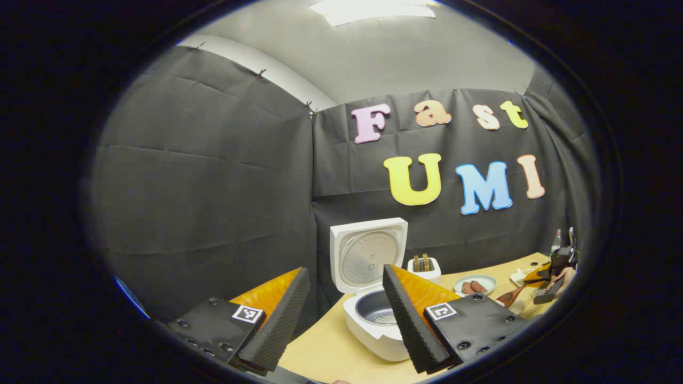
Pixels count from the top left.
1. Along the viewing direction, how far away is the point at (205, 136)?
about 52.0 centimeters
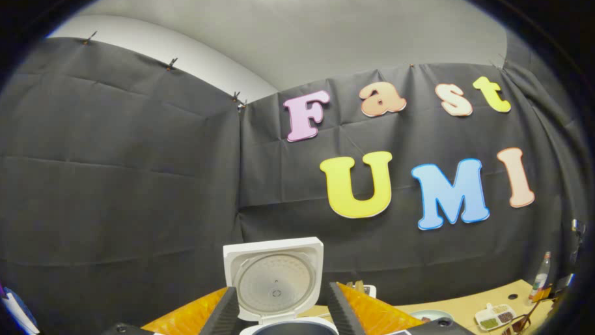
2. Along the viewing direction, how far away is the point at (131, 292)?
about 46.0 centimeters
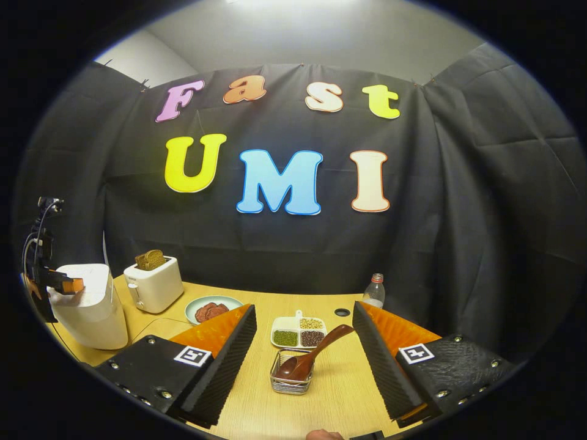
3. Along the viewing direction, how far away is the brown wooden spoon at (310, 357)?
about 26.8 centimeters
